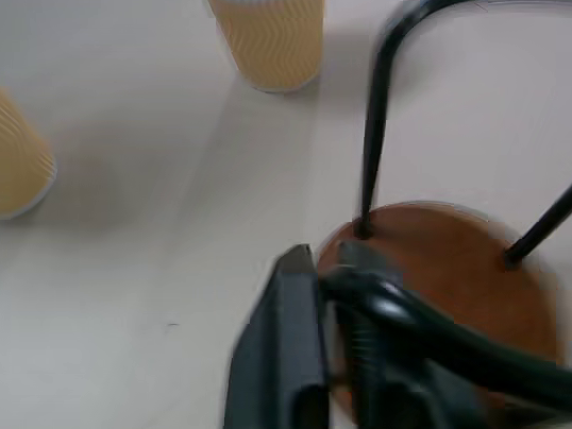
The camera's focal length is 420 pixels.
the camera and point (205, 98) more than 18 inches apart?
no

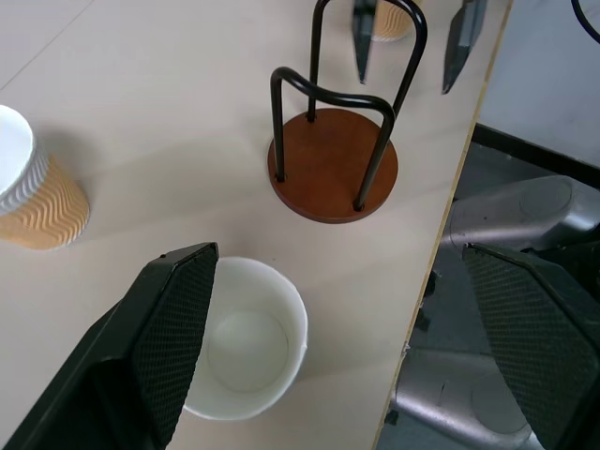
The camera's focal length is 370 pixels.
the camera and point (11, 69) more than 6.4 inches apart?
yes

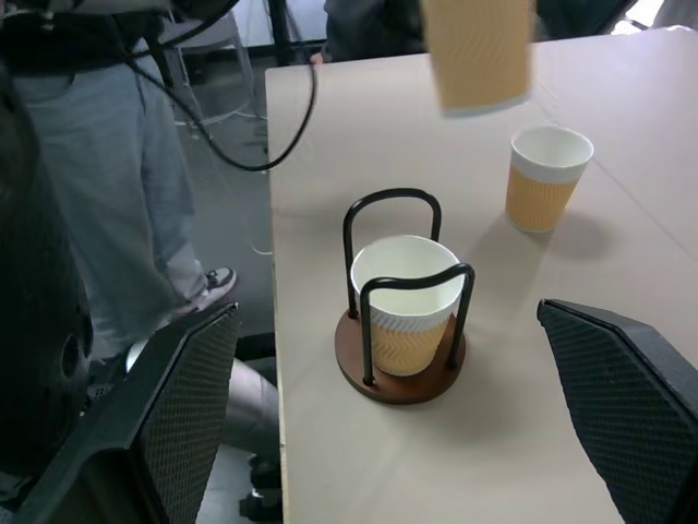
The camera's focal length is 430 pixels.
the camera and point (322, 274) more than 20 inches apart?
no

